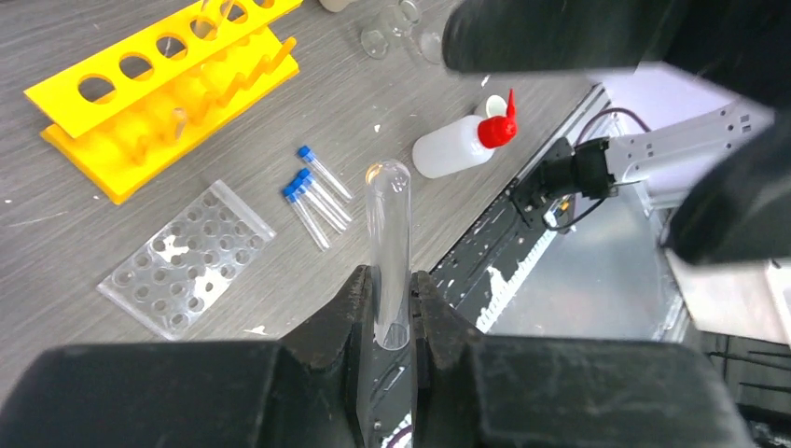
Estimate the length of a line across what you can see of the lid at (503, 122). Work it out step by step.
Physical span ≈ 5.1 cm
Opposite edges: (483, 145), (515, 110)
Apparent span = √((515 − 483)² + (145 − 110)²) = 47 px
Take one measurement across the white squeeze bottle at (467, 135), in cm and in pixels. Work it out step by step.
Physical span ≈ 5.7 cm
Opposite edges: (459, 119), (481, 162)
Apparent span = √((481 − 459)² + (162 − 119)²) = 48 px
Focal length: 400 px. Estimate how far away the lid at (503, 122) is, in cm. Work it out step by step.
Depth = focal length × physical span ÷ apparent span = 400 × 5.1 ÷ 47 = 43.4 cm
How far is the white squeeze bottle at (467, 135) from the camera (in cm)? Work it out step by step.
Depth = focal length × physical span ÷ apparent span = 400 × 5.7 ÷ 48 = 47.5 cm
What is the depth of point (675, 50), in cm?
11.7
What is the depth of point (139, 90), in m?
0.294
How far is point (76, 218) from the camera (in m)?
0.337
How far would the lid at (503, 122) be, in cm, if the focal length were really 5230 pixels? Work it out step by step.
Depth = focal length × physical span ÷ apparent span = 5230 × 5.1 ÷ 47 = 567.5 cm
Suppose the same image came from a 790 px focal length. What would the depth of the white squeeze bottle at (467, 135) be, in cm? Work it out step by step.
Depth = focal length × physical span ÷ apparent span = 790 × 5.7 ÷ 48 = 93.8 cm
